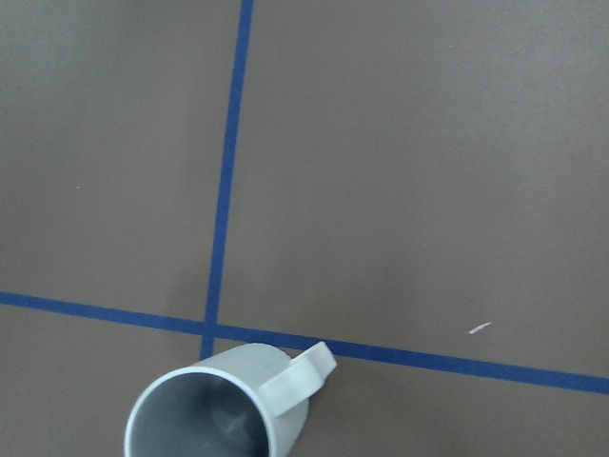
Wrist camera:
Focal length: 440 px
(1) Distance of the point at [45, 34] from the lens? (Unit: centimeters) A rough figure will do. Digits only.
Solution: 38
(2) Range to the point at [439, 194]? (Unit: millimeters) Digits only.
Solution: 302
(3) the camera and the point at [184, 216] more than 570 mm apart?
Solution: no
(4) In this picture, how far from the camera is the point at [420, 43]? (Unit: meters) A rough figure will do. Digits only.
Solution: 0.31
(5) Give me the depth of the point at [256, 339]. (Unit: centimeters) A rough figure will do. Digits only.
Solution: 32
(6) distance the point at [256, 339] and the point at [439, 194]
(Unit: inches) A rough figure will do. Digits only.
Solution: 6
